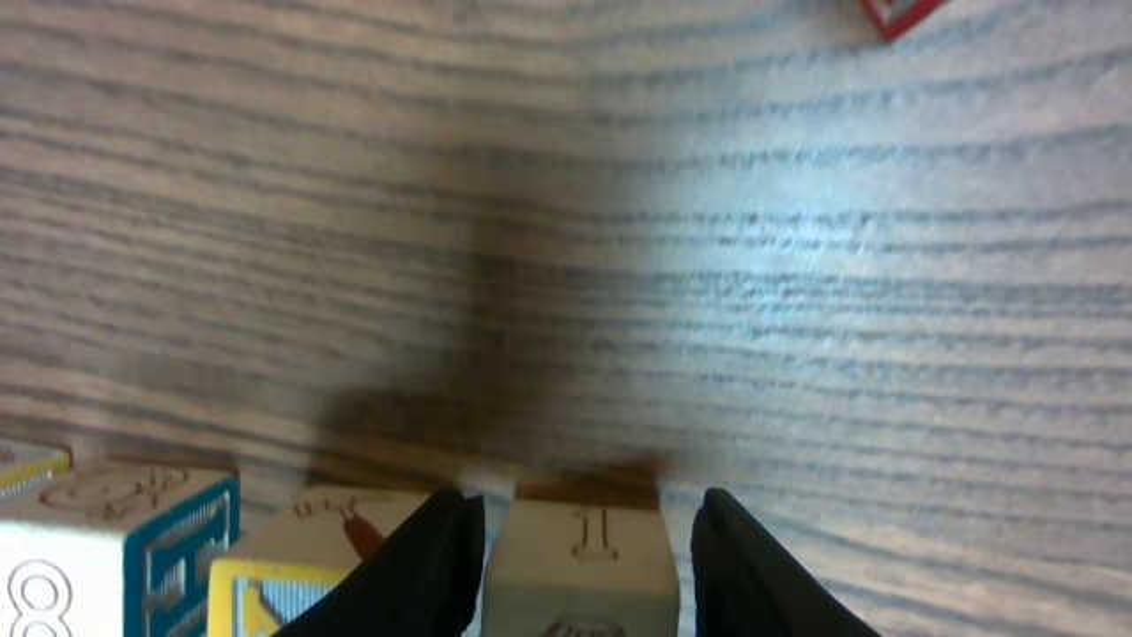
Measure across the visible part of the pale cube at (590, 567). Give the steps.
True size ≈ 3.0 cm
Endpoints: (489, 567), (674, 567)
Size in pixels = 674 - 489 = 185 px
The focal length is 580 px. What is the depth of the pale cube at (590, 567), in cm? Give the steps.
Distance = focal length · true size / size in pixels = 580 · 3.0 / 185 = 9.4 cm
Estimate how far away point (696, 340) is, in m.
0.11
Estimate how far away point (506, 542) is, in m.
0.10
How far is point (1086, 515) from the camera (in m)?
0.11
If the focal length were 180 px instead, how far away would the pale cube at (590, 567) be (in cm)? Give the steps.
Distance = focal length · true size / size in pixels = 180 · 3.0 / 185 = 2.9 cm
